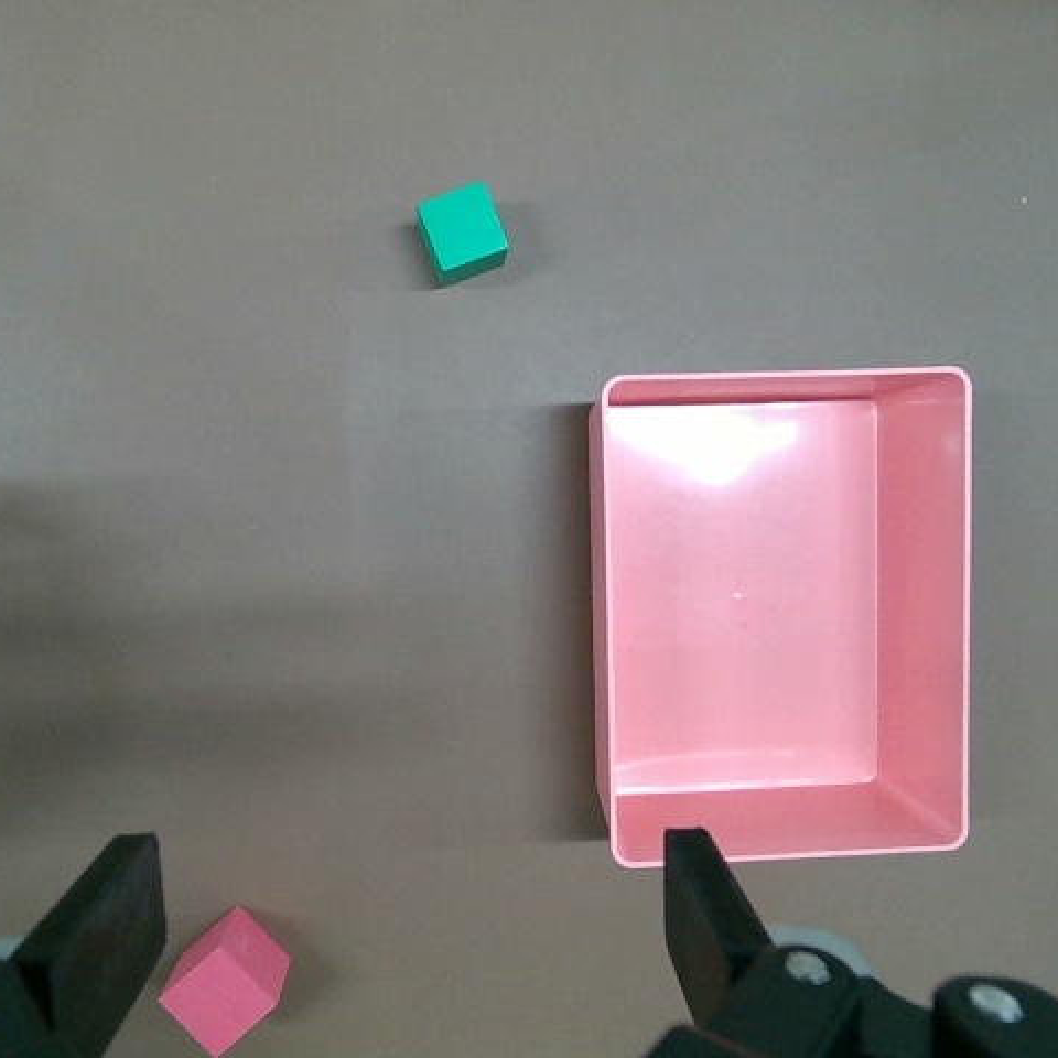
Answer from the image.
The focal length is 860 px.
**The green cube seen at (461,230): how wide, in centimeters?**
about 5.2cm

**Distance of the pink rectangular plastic bin seen at (781,516) from the lens, in centimeters?**
about 64.4cm

**what is distance of the green cube seen at (461,230) to the camera
Report lengths in centimeters.**
about 57.9cm

